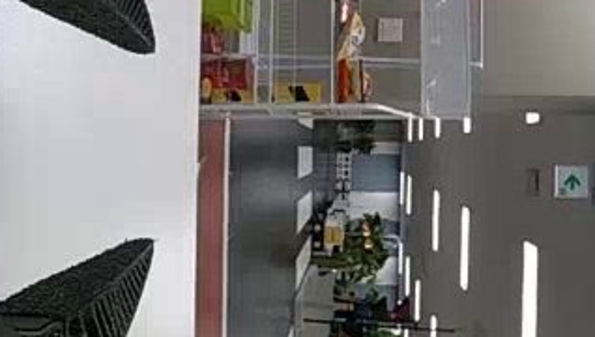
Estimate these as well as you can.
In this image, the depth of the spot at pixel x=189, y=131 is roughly 0.52m.
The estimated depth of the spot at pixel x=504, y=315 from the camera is 4.68m.
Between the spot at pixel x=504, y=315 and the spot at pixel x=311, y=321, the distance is 3.46m.
